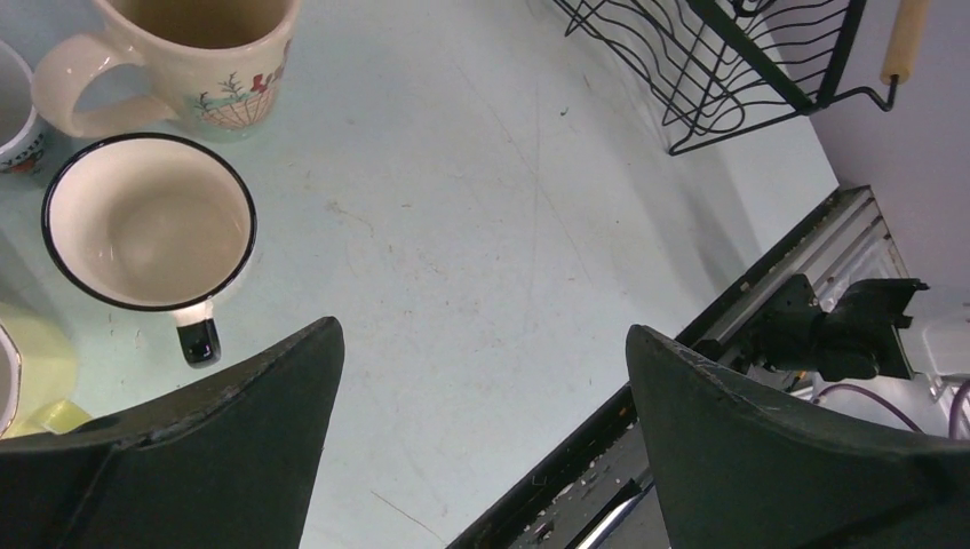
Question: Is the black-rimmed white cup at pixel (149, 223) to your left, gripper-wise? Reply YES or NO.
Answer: YES

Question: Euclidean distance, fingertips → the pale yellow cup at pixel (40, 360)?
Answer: 21.1 cm

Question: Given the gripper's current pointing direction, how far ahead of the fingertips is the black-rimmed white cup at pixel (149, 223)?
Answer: 14.5 cm

